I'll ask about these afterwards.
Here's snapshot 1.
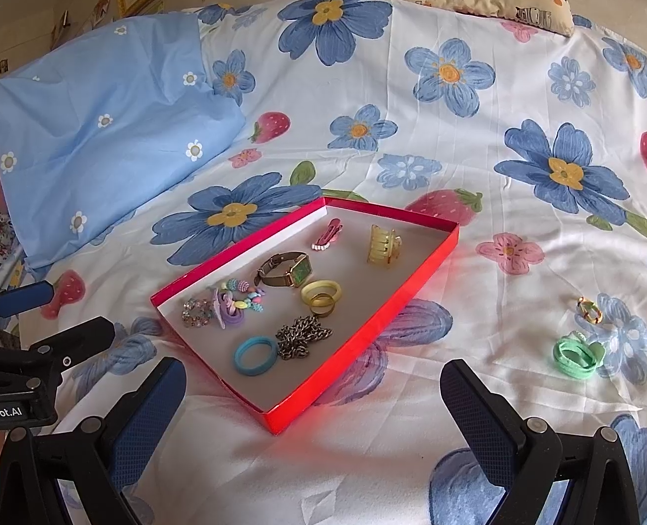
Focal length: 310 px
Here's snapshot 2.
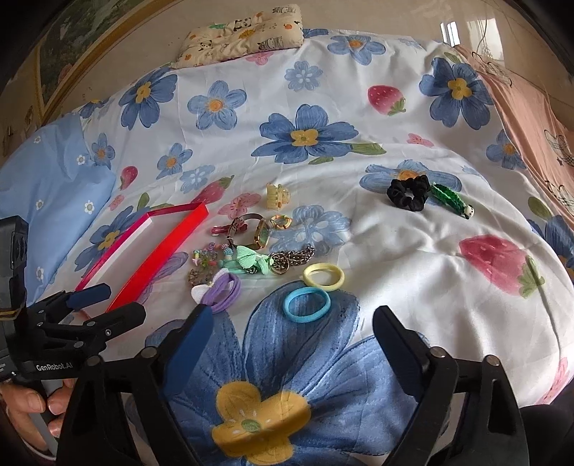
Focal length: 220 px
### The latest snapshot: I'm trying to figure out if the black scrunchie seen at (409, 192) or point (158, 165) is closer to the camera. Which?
The black scrunchie seen at (409, 192)

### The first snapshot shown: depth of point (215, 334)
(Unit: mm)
Roughly 266 millimetres

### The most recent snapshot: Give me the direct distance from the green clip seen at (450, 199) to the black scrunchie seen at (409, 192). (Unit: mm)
Roughly 64 millimetres

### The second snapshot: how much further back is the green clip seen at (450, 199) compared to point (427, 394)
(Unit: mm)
Roughly 206 millimetres

